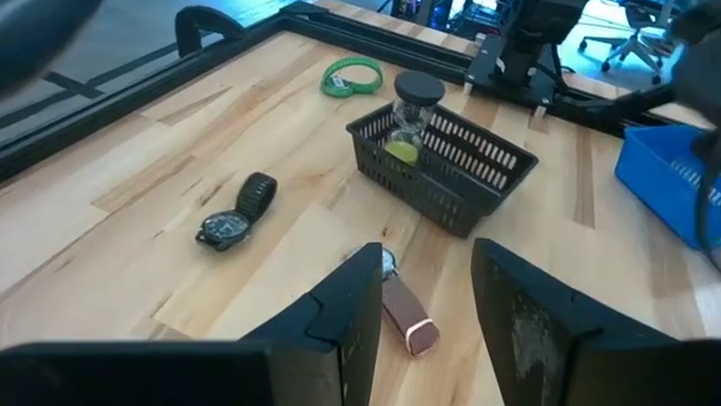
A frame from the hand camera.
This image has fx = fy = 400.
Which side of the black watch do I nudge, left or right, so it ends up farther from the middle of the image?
right
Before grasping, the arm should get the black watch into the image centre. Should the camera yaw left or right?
left
